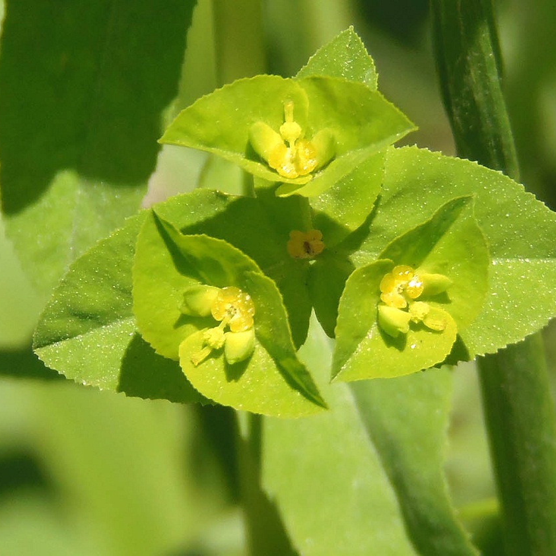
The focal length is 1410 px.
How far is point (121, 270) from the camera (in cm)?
7.1
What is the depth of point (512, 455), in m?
0.081
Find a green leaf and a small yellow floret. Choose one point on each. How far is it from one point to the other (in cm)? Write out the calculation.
Green leaf: pixel (310, 111), depth: about 6.9 cm
Small yellow floret: pixel (291, 146), depth: about 6.9 cm
Gap across the image: about 0.2 cm
Depth gap = 6.9 - 6.9 = 0.0 cm
Total distance = sqrt(gap across the image^2 + depth gap^2) = sqrt(0.2^2 + 0.0^2) = 0.2 cm
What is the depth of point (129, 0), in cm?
8.3
